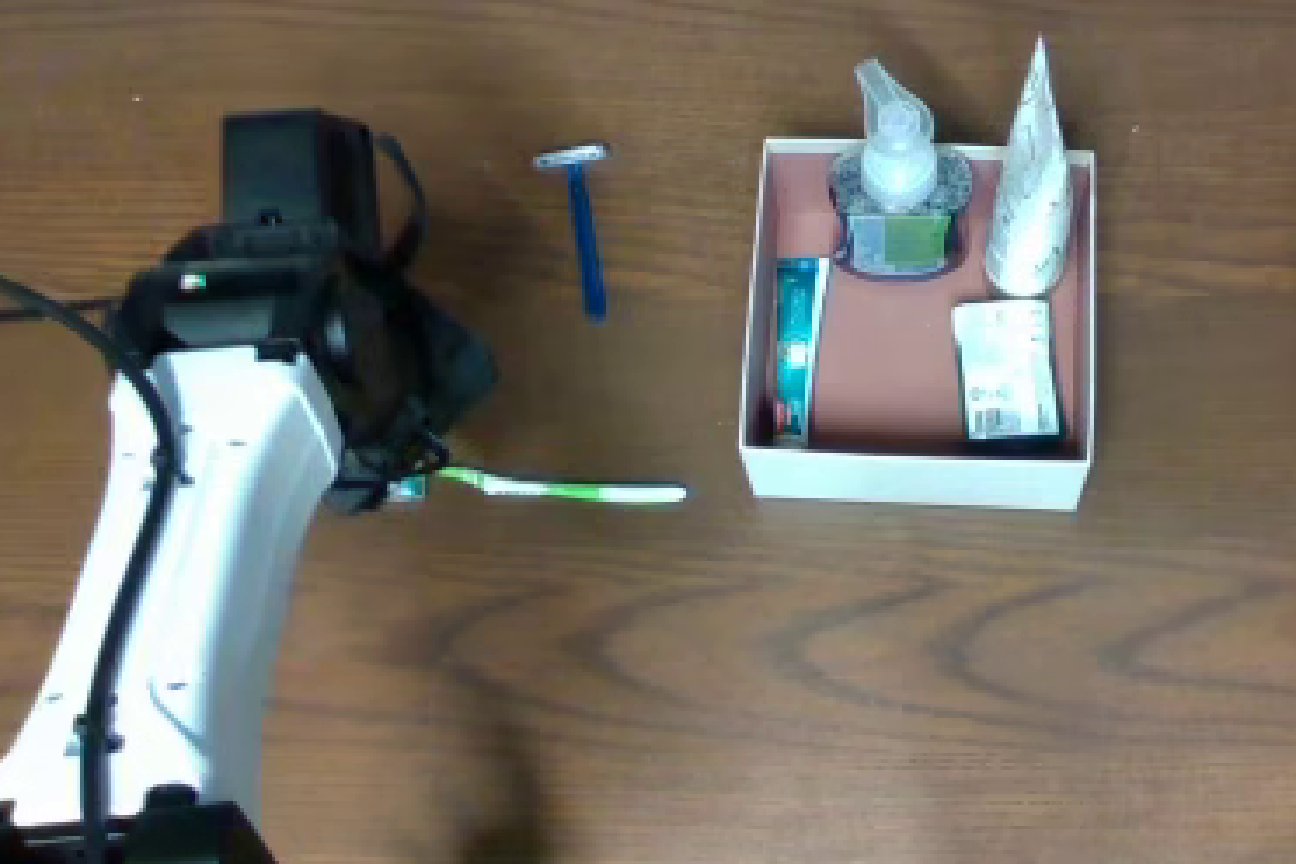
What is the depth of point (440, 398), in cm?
74.1
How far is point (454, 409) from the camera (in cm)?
74.7
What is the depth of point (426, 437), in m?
0.745
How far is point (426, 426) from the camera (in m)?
0.740
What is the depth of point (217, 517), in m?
0.492
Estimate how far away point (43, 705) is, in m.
0.445
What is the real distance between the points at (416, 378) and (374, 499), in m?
0.084
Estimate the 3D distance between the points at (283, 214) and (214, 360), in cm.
10.5
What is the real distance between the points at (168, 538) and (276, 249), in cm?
17.2
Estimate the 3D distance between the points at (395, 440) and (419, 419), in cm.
1.4
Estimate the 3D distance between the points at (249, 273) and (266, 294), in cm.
1.5
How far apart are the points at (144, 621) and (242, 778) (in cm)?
5.4
